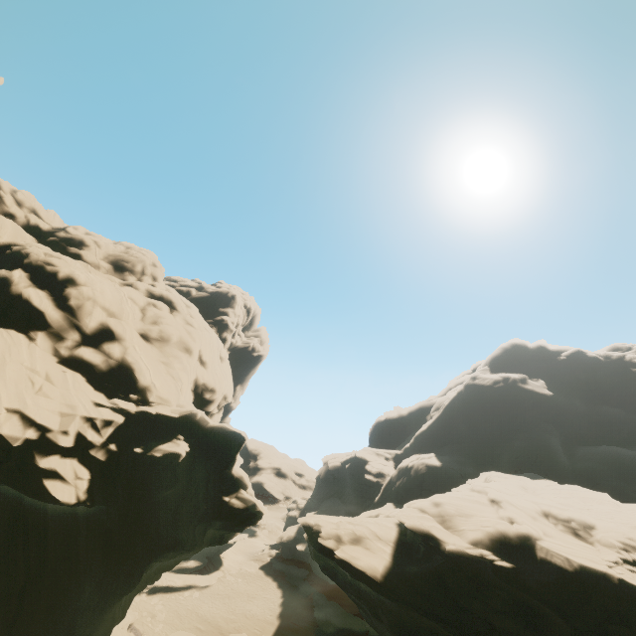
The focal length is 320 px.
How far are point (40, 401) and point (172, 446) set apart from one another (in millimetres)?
7005

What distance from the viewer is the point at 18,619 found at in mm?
13719

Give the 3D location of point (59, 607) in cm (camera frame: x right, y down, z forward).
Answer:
(-1162, 1300, 1427)

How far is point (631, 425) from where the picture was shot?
51406mm

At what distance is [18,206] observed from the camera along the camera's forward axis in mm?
35156

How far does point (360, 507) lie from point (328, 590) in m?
16.2

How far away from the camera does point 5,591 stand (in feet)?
44.9

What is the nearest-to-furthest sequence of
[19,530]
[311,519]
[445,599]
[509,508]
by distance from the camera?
[19,530], [445,599], [509,508], [311,519]

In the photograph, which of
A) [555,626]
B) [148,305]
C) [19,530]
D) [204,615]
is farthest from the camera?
[204,615]

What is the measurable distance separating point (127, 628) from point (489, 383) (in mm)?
61070

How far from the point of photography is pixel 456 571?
21750mm

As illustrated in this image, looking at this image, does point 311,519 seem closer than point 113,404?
No

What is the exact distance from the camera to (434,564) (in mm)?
22469

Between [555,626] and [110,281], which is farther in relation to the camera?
[110,281]

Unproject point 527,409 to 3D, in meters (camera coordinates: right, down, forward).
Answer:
(35.30, 15.51, 53.66)

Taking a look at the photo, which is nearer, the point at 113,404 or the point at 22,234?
the point at 113,404

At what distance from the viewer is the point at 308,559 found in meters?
48.6

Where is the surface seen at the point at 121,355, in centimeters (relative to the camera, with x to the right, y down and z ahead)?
(-1424, 270, 2308)

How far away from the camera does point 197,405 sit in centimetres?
3005

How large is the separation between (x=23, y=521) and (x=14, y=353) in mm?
8935

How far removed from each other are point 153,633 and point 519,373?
223 feet

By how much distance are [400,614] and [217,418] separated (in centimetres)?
2268

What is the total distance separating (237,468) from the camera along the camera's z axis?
2070cm
